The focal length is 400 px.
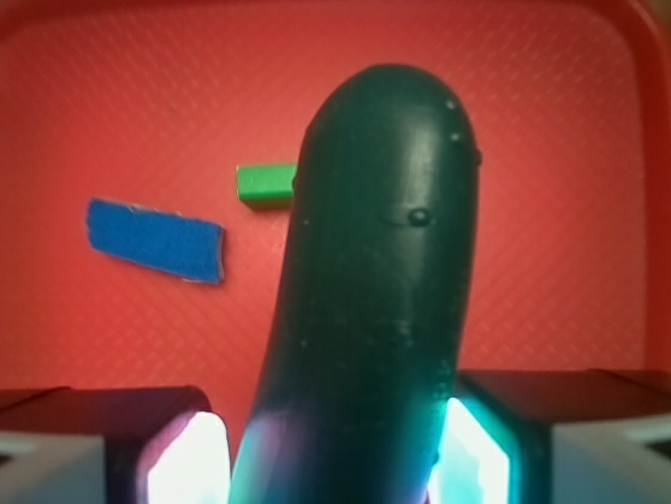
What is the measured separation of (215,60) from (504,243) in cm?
18.6

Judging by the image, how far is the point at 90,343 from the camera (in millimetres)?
207

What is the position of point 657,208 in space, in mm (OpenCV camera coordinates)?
(176, -24, 213)

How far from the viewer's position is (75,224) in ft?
0.690

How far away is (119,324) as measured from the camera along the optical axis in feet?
0.683

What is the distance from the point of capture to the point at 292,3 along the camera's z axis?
8.66 inches

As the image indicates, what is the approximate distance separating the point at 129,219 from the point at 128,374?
0.086 metres

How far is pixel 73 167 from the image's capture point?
0.211 metres

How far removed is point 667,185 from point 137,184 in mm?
289

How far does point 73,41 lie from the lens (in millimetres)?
217

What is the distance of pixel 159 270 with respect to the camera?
21.1 centimetres

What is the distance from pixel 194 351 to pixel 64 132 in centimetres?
14.5

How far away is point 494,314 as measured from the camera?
0.211 meters

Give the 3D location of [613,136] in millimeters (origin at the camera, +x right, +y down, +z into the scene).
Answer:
(154, -64, 217)

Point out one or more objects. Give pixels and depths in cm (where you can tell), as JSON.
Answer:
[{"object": "blue sponge", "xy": [156, 239], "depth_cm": 20.9}, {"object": "orange tray", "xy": [570, 154], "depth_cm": 21.6}, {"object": "green block", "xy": [266, 184], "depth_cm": 19.1}, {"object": "plastic pickle", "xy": [373, 310]}]
